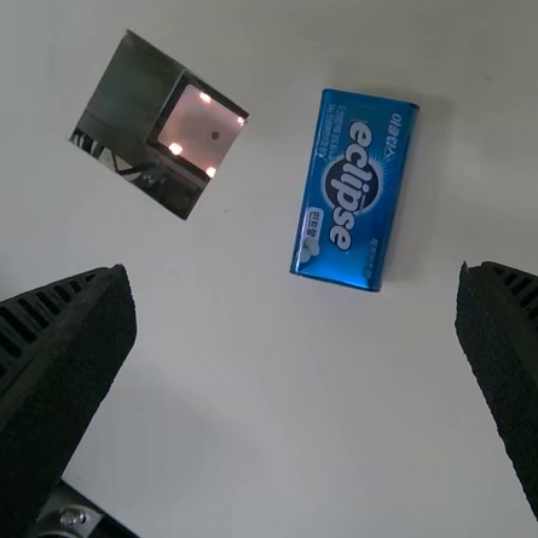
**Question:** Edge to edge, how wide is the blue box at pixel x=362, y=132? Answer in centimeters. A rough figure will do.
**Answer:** 4 cm

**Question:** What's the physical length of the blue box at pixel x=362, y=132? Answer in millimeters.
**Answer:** 73 mm

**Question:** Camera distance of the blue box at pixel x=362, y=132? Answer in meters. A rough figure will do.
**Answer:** 0.18 m

